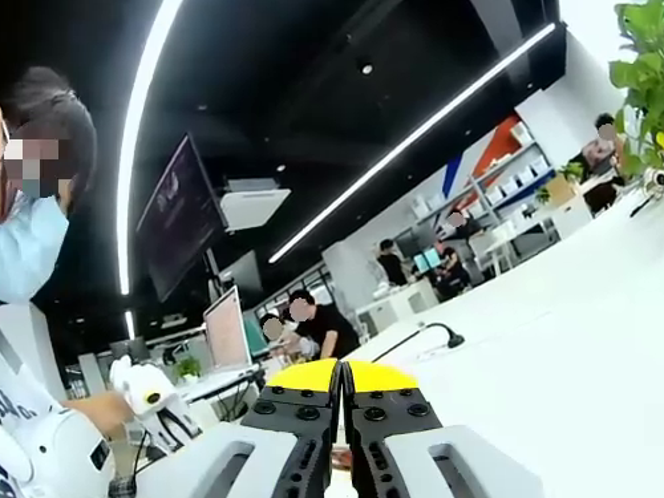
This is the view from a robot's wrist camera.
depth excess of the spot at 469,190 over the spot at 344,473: 4.3 meters.
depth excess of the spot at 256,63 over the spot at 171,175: 1.2 meters.
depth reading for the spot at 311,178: 4.0 meters.
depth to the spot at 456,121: 4.0 meters.
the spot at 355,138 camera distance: 3.6 meters.
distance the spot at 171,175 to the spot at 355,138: 3.2 meters.
